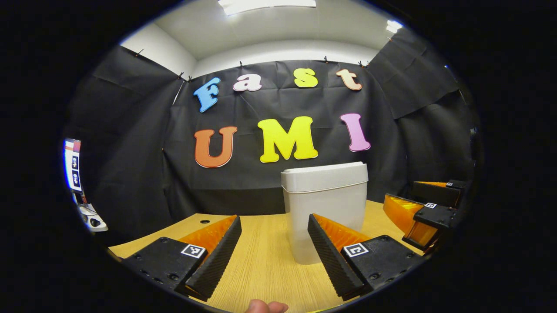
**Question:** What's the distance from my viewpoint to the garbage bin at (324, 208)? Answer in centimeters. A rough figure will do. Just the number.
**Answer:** 24

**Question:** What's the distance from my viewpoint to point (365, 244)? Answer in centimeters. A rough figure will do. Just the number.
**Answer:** 6

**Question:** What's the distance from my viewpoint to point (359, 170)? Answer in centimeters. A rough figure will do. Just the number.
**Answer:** 25

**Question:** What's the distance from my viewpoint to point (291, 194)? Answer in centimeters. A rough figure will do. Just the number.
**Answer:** 25

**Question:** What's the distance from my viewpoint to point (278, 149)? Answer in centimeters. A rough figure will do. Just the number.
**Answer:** 80

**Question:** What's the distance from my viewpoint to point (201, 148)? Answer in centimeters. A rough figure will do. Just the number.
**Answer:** 79

